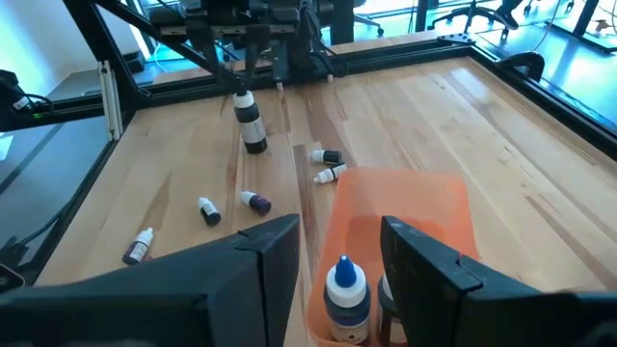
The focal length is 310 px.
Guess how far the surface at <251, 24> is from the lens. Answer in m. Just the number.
0.40
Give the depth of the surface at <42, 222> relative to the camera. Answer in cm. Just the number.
42
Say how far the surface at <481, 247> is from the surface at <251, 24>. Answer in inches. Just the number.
15
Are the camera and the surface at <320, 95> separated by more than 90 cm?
No.
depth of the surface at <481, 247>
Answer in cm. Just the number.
32
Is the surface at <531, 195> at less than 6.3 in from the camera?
No.
